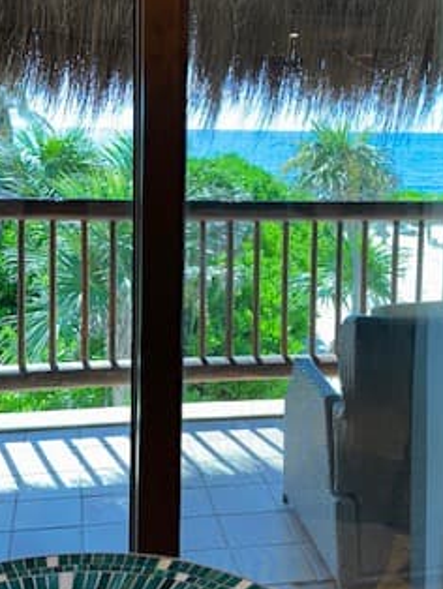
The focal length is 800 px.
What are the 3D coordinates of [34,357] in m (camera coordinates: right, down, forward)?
(-0.41, 0.13, 1.79)

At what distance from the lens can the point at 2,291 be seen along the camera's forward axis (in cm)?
175

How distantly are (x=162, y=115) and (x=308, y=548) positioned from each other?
43.0 inches

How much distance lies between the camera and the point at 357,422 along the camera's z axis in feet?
6.22

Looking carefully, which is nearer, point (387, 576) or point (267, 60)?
point (267, 60)

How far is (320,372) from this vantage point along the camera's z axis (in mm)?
1869

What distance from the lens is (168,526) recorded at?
1.73 meters

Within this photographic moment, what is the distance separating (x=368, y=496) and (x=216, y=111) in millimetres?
975

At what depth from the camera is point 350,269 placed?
1824 mm

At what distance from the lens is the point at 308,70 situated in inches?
66.7

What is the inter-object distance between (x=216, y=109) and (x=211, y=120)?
0.09 ft

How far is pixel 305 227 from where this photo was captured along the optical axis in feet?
5.88

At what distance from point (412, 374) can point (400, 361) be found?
0.04 m

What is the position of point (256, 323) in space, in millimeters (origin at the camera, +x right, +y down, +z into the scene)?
(78, 62, 1805)

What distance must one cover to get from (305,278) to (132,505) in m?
0.62

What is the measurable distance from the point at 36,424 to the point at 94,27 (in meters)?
0.90

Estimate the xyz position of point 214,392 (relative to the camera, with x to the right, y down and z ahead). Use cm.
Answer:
(-1, 21, 181)

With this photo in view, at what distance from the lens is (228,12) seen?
162 cm

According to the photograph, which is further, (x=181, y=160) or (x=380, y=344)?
(x=380, y=344)

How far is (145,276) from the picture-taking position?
1600 mm
